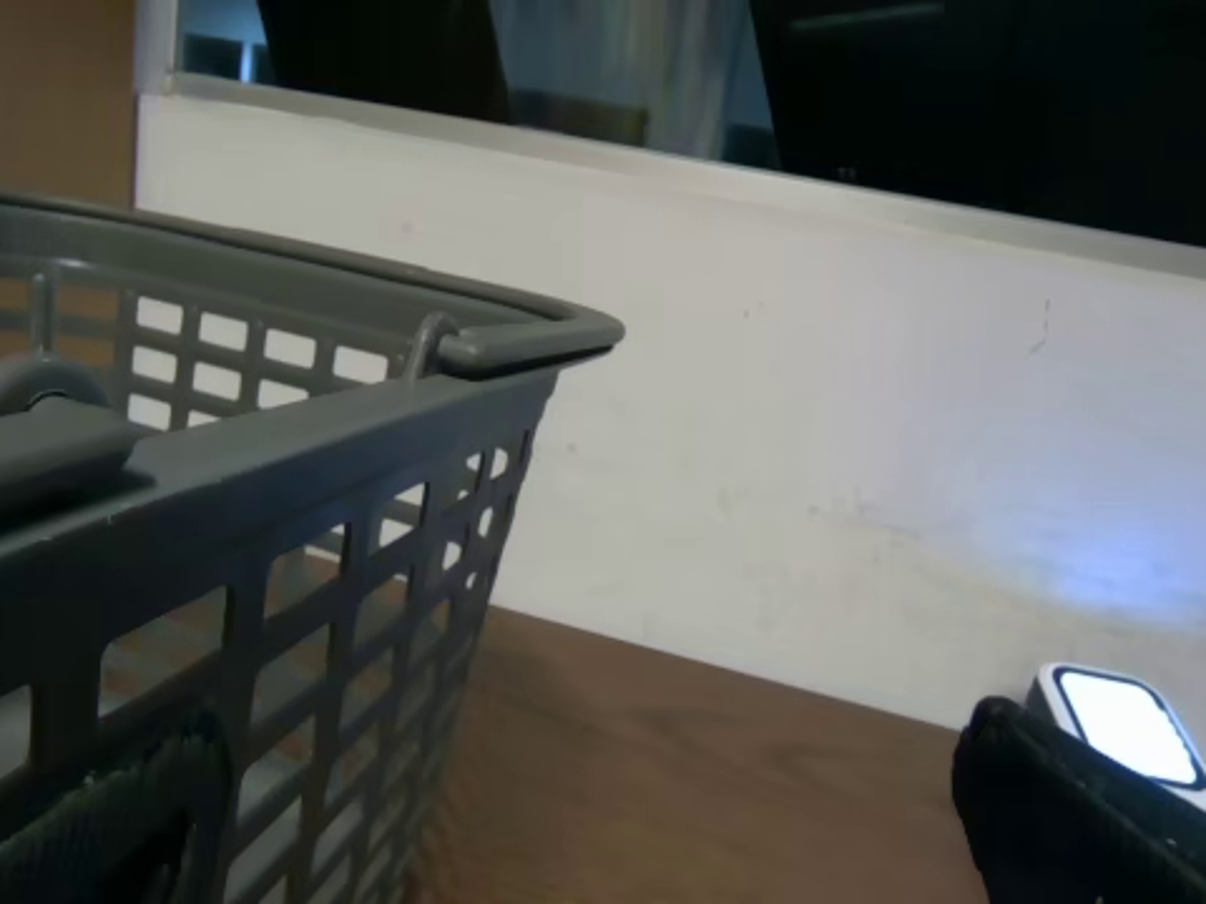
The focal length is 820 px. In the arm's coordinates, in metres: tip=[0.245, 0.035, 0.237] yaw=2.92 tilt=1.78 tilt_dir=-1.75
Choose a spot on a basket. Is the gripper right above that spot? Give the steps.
Basket: pixel (134, 613)
Going straight down, the gripper lands: below the picture
Error right in the picture: about -0.050 m
Error up in the picture: about -0.004 m
Picture right, in the arm's axes = (cos(yaw), sin(yaw)) = (cos(2.92), sin(2.92)) = (-0.976, 0.220)
Picture up, in the arm's axes = (-sin(yaw), cos(yaw)) = (-0.220, -0.976)
Move = error right * picture right + error up * picture up = -0.050 * (-0.976, 0.220) + (-0.004) * (-0.220, -0.976) = (0.050, -0.007) m
Target = tip + move = (0.245, 0.035) + (0.050, -0.007) = (0.295, 0.028) m
Length of the move = sqrt(0.050^2 + (-0.007)^2) = 0.050 m
Lined up (within 0.02 m)? 0.050 >= 0.02, so no
